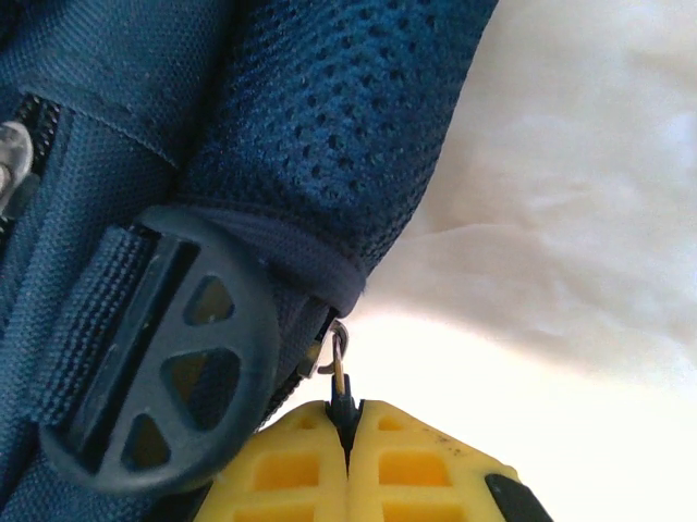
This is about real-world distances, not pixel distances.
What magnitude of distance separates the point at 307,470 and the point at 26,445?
43mm

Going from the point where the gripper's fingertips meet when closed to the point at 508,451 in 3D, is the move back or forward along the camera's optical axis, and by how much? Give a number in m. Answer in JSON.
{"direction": "forward", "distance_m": 0.046}

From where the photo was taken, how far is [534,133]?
13.9 cm

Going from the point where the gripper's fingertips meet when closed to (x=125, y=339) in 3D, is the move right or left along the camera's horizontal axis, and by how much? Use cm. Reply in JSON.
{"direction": "left", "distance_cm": 3.3}

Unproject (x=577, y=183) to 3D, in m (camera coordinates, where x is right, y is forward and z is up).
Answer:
(0.073, 0.136, 0.026)

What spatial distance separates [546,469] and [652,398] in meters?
0.039

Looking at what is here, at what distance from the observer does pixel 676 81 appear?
13.1 cm

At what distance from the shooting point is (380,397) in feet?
0.487

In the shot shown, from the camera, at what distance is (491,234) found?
0.464ft

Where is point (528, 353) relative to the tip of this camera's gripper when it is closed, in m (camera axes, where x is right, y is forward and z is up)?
(0.058, 0.045, 0.007)

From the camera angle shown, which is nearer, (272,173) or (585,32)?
(272,173)

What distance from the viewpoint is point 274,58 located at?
0.078 meters

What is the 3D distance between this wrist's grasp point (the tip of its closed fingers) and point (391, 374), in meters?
0.056

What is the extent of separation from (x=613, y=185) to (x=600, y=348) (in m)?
0.052

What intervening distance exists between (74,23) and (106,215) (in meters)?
0.031

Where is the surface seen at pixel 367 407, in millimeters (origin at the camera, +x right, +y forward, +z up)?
(4, 87, -29)

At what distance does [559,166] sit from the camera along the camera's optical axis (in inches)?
5.41

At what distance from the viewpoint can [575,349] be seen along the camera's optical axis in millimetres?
135

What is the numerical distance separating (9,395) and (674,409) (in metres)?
0.166

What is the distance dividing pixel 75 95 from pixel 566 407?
0.493 ft

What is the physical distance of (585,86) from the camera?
136mm

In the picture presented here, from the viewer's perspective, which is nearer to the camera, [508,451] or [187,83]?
[187,83]

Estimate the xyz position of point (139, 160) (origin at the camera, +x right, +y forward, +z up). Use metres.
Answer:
(-0.034, 0.070, 0.017)

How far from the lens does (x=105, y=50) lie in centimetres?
6.8

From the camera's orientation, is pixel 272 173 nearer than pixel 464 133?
Yes
